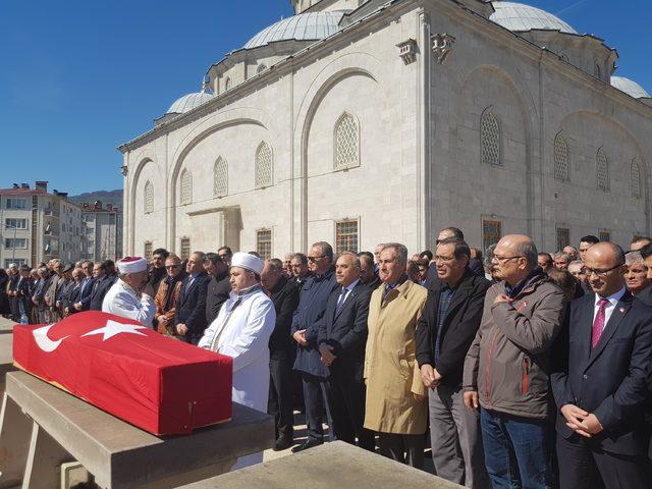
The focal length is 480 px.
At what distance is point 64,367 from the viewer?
2.74 m

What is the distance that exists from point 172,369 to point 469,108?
1389cm

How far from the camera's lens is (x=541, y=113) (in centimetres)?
1612

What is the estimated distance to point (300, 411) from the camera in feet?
21.4

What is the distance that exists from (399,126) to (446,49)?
2.32 meters

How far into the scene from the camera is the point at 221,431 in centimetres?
225

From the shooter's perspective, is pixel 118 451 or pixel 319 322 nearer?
pixel 118 451

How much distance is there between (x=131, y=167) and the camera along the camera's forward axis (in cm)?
2780

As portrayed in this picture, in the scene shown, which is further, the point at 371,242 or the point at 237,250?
the point at 237,250

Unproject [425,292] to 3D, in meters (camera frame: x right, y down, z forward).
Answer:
(0.82, 0.40, 3.94)

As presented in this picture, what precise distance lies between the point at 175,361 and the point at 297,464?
0.76 metres

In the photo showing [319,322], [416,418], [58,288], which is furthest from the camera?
[58,288]

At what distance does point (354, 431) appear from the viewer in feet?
14.8

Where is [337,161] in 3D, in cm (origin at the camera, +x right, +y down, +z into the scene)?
(39, -274, 1580)

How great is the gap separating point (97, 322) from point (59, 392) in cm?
45

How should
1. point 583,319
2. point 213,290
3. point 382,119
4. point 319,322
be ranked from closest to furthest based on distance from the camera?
1. point 583,319
2. point 319,322
3. point 213,290
4. point 382,119

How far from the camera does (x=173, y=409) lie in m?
2.10

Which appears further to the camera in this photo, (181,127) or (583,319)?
(181,127)

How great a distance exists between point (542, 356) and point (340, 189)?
42.3ft

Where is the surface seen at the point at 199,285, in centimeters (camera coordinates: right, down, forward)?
(-172, 56, 649)

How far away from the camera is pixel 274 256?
58.2 feet

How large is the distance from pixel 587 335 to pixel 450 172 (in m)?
11.3

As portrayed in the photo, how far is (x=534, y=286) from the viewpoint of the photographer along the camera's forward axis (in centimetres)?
297
